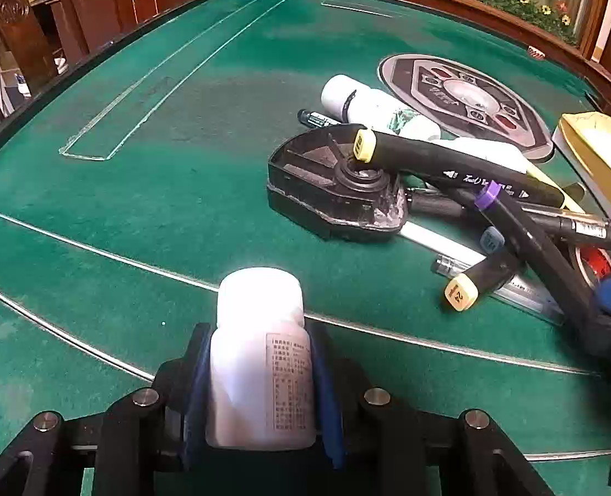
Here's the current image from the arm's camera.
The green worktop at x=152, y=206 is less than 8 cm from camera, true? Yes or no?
no
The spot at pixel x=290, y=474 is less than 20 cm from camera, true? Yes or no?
yes
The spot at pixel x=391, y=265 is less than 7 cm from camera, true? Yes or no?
no
